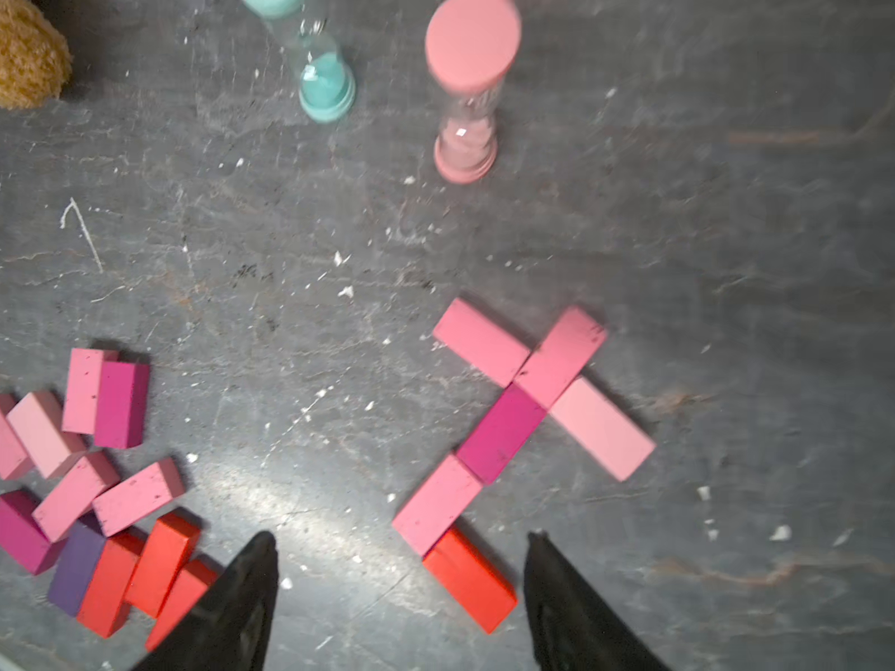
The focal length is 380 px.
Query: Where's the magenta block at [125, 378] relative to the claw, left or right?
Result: left
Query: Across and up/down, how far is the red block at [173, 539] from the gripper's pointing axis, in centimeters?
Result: left: 16.6 cm, down: 15.1 cm
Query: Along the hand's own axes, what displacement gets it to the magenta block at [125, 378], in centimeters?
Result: left: 21.2 cm, down: 6.4 cm, forward: 17.4 cm
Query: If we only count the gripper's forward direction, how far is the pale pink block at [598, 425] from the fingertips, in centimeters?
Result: 12.3 cm
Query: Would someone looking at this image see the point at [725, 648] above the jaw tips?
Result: nope
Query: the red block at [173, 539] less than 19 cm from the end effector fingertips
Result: nope
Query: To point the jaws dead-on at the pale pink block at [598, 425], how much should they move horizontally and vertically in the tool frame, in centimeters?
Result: right: 11.8 cm, down: 6.1 cm
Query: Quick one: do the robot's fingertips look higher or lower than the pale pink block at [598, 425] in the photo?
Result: lower
